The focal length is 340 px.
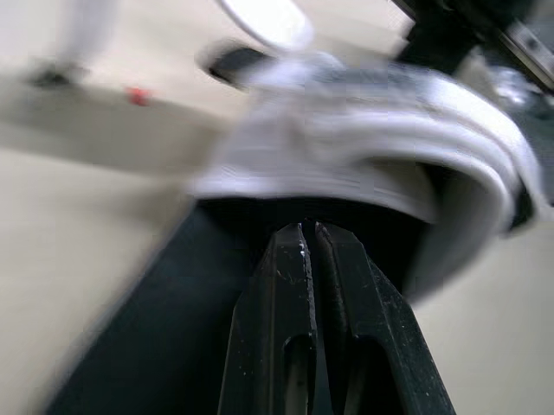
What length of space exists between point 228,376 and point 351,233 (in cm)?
4.4

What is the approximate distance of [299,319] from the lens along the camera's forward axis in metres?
0.059

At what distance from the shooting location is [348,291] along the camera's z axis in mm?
64

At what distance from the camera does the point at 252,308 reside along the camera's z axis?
63 millimetres

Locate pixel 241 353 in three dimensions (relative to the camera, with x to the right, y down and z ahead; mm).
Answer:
(-6, 24, 57)

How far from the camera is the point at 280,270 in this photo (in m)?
0.069

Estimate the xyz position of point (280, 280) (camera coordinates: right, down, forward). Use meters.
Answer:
(0.000, 0.014, 0.066)

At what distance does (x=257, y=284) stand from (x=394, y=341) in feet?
0.089

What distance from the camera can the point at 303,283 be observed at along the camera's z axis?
0.219 ft

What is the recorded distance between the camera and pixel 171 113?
0.181 meters

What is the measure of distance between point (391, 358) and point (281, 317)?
0.019 m

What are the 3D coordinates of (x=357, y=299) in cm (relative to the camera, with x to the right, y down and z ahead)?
(1.4, 1.7, 6.2)

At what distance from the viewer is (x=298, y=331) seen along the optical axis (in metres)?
0.058

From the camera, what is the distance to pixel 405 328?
0.061 m

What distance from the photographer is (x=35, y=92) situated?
168 mm
